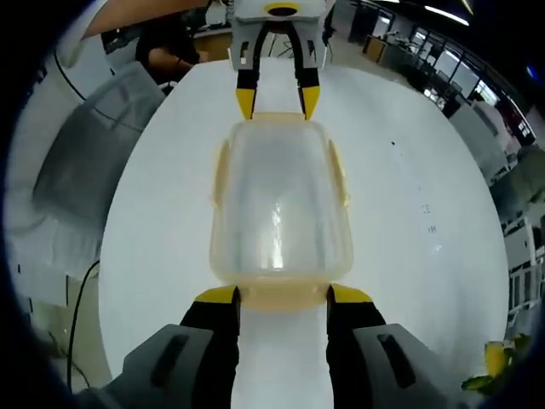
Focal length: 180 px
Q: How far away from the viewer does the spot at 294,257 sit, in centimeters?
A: Relative to the camera, the spot at 294,257 sits at a depth of 17.5 centimeters.
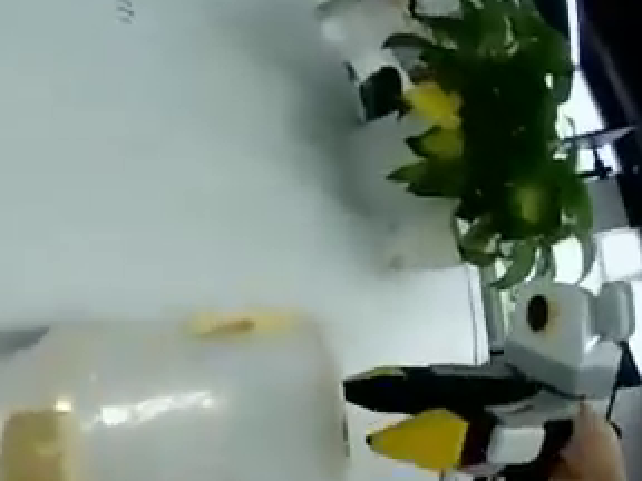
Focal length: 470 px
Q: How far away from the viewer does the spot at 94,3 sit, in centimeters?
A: Relative to the camera, the spot at 94,3 sits at a depth of 26.0 centimeters.
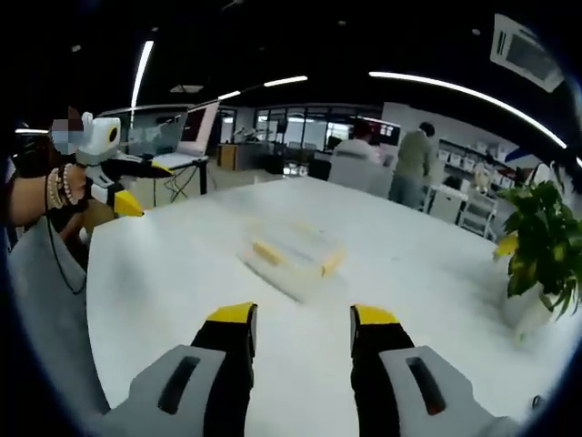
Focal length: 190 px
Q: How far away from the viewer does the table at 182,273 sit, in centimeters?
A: Relative to the camera, the table at 182,273 sits at a depth of 30.5 centimeters.
